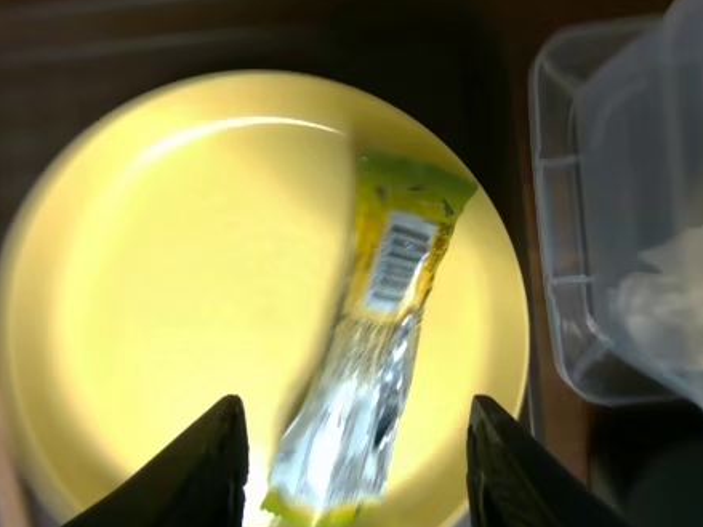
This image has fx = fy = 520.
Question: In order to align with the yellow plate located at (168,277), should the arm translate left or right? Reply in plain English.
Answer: In this image, the yellow plate located at (168,277) sits on the gripper's left.

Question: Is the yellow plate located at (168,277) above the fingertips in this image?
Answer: Yes.

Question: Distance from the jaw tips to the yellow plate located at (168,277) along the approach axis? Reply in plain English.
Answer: The fingertips would draw level with the yellow plate located at (168,277) after a forward move of 10.4 centimetres.

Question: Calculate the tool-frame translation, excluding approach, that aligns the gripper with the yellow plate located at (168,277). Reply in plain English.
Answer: To line the gripper up with the yellow plate located at (168,277) in its own frame, it should move 7.0 centimetres to the left and 2.0 centimetres down.

